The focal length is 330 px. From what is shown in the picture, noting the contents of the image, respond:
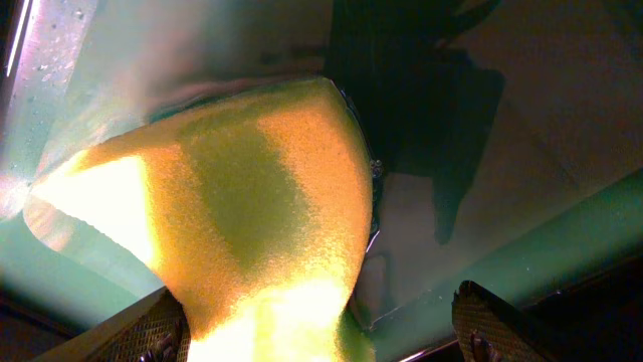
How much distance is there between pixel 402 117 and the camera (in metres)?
0.090

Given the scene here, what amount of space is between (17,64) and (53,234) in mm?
73

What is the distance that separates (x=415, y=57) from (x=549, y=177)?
54 millimetres

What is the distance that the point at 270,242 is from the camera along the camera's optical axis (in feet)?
0.267

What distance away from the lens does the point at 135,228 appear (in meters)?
0.077

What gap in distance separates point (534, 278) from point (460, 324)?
0.043 m

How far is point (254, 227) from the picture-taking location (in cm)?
7.9

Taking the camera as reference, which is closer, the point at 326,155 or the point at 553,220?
the point at 326,155

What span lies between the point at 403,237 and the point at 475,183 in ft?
0.099

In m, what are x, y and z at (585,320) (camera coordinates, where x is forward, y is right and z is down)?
(0.109, 0.088, 0.047)

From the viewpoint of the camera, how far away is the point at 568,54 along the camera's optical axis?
7.7 cm

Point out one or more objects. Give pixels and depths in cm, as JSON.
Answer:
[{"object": "sponge", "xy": [262, 202], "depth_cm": 7.7}]

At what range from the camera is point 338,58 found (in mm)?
83

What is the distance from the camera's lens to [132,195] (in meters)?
0.073

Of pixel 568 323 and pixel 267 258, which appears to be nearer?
pixel 267 258

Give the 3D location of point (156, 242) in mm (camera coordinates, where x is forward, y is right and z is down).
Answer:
(79, -41, 15)

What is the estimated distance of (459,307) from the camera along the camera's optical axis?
0.094 metres

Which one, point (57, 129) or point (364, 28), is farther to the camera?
point (57, 129)
